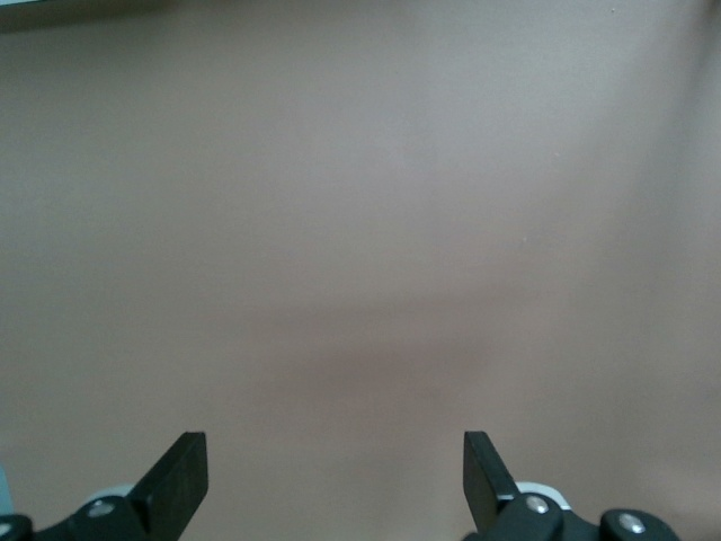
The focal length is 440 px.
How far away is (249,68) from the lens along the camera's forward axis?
0.622 metres

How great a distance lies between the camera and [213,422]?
2.330 ft

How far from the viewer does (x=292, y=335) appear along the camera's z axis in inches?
26.73

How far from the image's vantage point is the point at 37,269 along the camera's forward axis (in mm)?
691

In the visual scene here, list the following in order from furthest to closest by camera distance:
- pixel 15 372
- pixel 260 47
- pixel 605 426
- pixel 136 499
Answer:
pixel 15 372 → pixel 605 426 → pixel 260 47 → pixel 136 499

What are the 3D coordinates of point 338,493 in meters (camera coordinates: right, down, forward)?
(-0.042, 0.358, 0.715)

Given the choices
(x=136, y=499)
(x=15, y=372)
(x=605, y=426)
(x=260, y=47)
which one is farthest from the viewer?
(x=15, y=372)

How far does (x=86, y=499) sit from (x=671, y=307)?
1.000 m

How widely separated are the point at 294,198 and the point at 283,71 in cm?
18.0

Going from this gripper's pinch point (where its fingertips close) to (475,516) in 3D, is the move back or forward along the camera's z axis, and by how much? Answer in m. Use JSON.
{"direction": "back", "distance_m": 0.031}

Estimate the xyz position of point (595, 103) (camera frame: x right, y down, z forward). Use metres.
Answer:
(0.320, -0.238, 0.599)

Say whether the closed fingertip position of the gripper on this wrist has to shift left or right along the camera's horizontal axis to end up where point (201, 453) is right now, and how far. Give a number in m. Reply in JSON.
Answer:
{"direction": "left", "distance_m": 0.044}

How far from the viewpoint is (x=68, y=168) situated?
2.174 ft

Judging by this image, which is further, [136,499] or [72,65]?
[72,65]

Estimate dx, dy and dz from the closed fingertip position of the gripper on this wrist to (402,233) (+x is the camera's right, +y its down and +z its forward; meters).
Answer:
(0.067, -0.123, 0.480)

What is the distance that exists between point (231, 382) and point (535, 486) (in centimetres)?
51.2

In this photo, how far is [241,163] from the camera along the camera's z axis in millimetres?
644

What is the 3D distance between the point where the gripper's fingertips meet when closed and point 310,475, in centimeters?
61.5

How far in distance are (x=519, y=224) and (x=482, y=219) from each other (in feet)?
0.178

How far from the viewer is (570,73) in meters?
0.595

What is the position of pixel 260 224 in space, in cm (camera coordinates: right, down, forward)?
(-15.5, -7.6, 65.6)

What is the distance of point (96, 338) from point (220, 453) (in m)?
0.275

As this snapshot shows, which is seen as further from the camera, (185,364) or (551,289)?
(185,364)

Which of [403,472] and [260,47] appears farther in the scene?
[403,472]

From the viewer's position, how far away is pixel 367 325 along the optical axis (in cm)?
66.8

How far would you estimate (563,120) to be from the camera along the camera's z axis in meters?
0.605

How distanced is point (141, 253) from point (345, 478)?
19.08 inches
